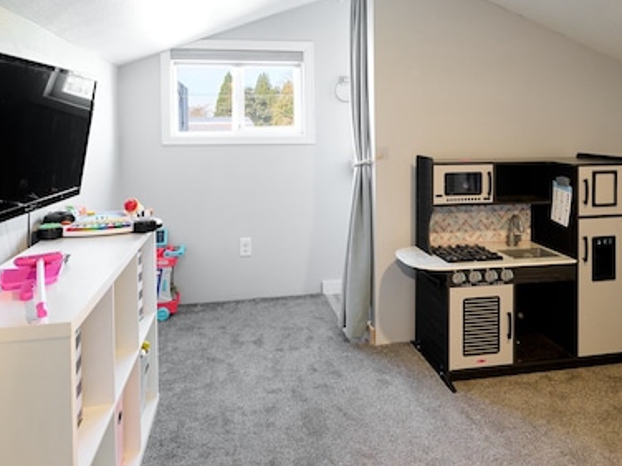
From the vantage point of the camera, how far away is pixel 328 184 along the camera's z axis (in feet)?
14.6

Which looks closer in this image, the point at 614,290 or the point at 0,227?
the point at 0,227

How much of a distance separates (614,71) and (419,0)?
1451 millimetres

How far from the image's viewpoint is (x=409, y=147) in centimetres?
339

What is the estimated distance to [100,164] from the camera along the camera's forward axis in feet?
11.4

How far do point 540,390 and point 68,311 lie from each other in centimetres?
242

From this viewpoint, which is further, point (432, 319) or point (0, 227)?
point (432, 319)

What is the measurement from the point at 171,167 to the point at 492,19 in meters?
2.58

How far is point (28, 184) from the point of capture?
1865 millimetres

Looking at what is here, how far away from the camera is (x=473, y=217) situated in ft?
11.4

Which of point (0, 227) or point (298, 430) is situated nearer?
point (0, 227)

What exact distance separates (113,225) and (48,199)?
1.15 feet

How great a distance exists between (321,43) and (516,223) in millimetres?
2101

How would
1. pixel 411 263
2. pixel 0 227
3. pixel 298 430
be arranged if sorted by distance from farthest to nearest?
pixel 411 263, pixel 298 430, pixel 0 227

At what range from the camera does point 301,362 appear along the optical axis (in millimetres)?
3316

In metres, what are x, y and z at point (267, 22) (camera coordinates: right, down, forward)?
(-0.34, -1.67, 4.22)

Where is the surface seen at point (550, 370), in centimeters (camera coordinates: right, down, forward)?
(138, 79, 309)

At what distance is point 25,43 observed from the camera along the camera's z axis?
6.91ft

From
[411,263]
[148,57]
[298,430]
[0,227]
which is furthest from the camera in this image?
[148,57]

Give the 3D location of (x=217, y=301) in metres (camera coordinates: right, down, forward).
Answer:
(-0.74, 0.54, 4.47)

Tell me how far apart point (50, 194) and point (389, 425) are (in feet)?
5.84

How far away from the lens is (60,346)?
1.31 m

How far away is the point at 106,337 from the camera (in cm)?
183
